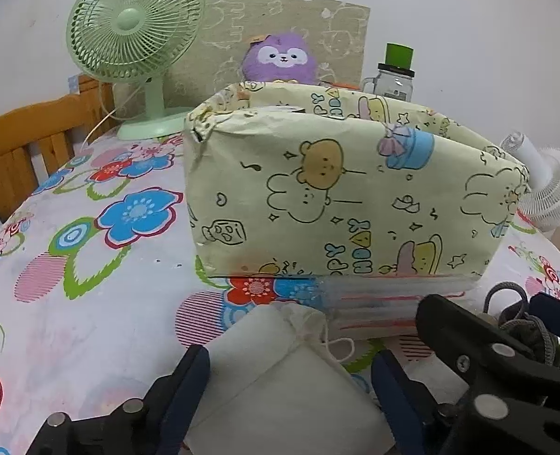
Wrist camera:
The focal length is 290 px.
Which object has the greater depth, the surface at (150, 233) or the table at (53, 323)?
The surface at (150, 233).
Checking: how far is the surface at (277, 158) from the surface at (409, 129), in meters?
Approximately 0.062 meters.
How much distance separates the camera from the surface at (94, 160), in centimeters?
Approximately 36.5 centimeters.
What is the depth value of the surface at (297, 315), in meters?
Approximately 0.121 meters.
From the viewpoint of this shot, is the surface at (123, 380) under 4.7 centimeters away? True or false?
False.
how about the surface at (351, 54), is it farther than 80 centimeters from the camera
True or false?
False.
